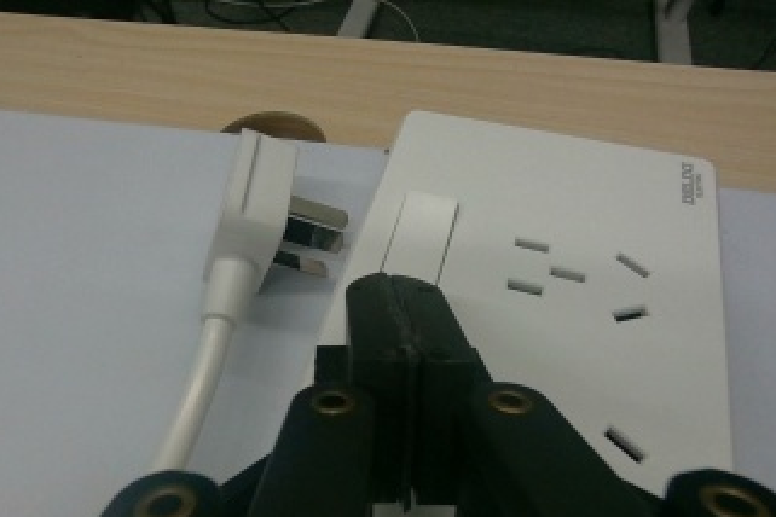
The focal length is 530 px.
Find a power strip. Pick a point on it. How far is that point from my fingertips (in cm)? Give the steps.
Where the fingertips would meet: pixel (384, 320), depth ~ 11.2 cm
Power strip: pixel (554, 225), depth ~ 13.1 cm
Forward = object depth - fingertip depth = 13.1 - 11.2 = 1.9 cm
Right of the fingertips ~ 4.4 cm
Down from the fingertips ~ -2.2 cm
Straight-line distance = sqrt(forward**2 + right**2 + down**2) = sqrt(1.9**2 + 4.4**2 + (-2.2)**2) = 5.3 cm
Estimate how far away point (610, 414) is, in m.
0.105
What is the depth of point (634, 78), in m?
0.233
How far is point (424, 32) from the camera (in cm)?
136.2
